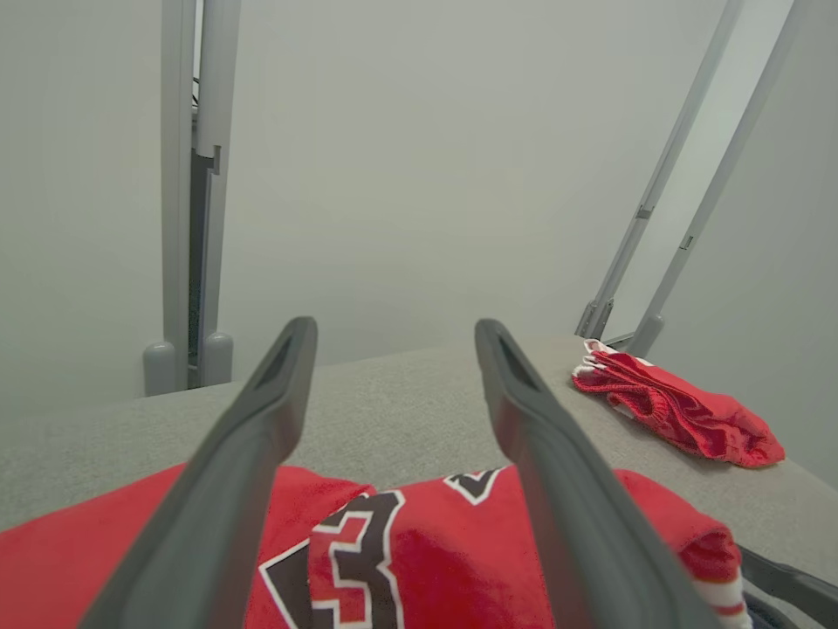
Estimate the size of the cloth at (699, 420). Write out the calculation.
Actual size ≈ 22.0 cm
Opposite edges: (576, 367), (785, 457)
Size in pixels = sqrt((785 - 576)^2 + (457 - 367)^2) = 228 px
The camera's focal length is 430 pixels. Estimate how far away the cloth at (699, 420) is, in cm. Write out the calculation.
Depth = focal length * actual size / size in pixels = 430 * 22.0 / 228 = 41.5 cm
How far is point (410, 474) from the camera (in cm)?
29.5
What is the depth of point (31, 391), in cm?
50.4
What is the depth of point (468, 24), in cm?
60.7
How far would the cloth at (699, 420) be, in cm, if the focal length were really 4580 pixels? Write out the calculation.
Depth = focal length * actual size / size in pixels = 4580 * 22.0 / 228 = 441.9 cm
